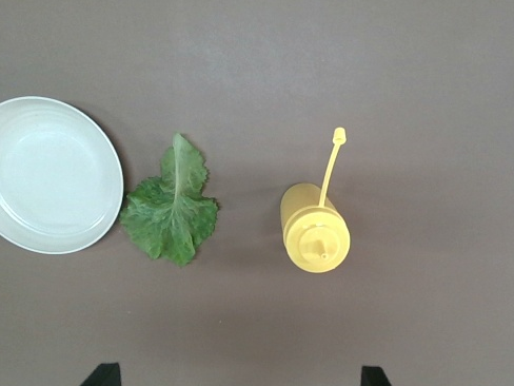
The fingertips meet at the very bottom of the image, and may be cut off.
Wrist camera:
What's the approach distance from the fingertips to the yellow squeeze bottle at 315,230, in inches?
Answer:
roughly 8.8 inches
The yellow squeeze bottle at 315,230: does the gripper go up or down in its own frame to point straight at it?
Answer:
up
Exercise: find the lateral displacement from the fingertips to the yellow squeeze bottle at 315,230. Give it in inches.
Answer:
right by 2.1 inches
